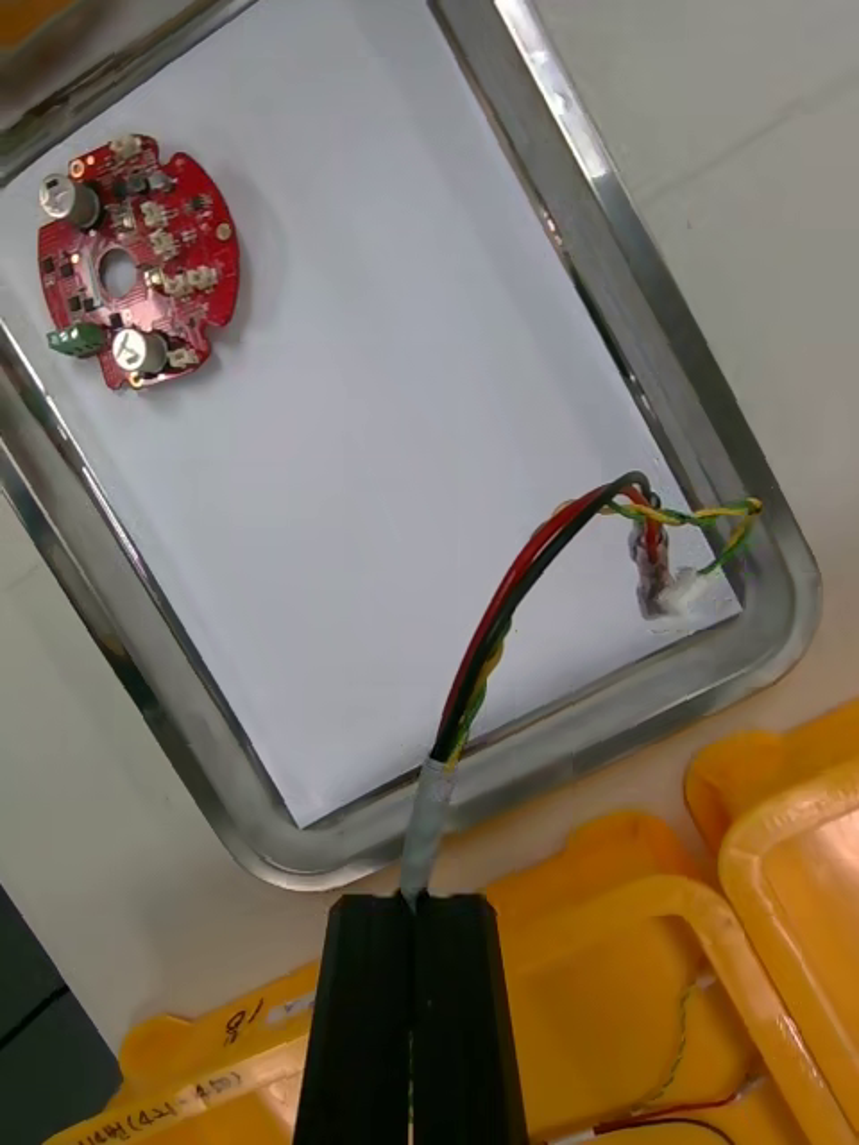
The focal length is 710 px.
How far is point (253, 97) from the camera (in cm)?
27.2
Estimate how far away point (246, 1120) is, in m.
0.35
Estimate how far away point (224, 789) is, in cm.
29.4
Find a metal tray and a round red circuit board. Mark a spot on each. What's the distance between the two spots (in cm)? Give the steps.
Metal tray: pixel (580, 201), depth ≈ 24.8 cm
Round red circuit board: pixel (183, 244), depth ≈ 27.1 cm
Offset in the image plane ≈ 14.8 cm
Depth offset = 27.1 − 24.8 = 2.3 cm
Distance = √(offset in the image plane² + depth offset²) = √(14.8² + 2.3²) = 15.0 cm
